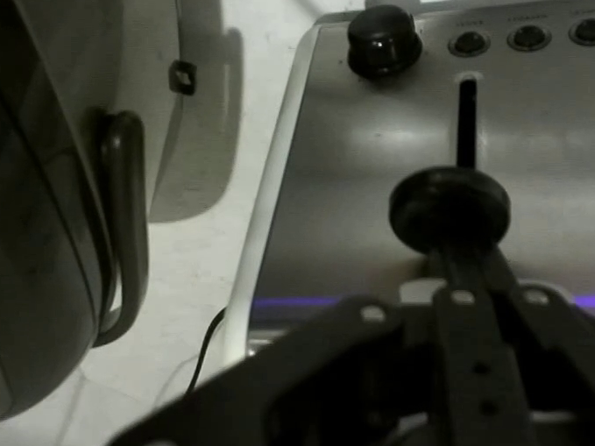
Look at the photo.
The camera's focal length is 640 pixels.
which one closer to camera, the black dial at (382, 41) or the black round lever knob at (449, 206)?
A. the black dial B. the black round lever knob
B. the black round lever knob
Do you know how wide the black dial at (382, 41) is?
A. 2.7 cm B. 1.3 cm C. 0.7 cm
A. 2.7 cm
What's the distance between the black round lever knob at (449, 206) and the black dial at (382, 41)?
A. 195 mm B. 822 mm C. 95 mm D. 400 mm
C. 95 mm
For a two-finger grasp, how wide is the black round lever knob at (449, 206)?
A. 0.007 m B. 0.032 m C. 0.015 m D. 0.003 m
B. 0.032 m
